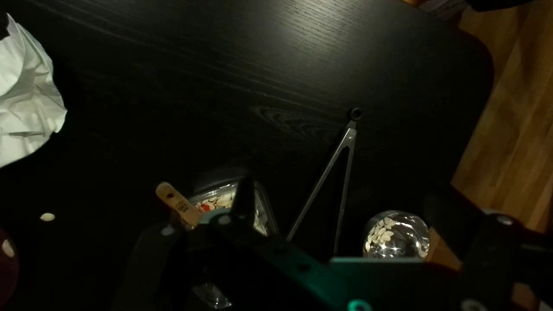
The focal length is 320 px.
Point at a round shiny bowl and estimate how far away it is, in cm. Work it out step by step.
Position in the image: (396, 229)
Opposite edges: (365, 234), (429, 234)
Size in the image = 429 − 365 = 64 px
True size ≈ 11.4 cm
Distance from the camera = focal length × true size / size in the image = 320 × 11.4 / 64 = 57.0 cm
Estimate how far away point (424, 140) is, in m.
0.56
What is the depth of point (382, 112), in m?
0.53
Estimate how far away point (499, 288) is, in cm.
7.5
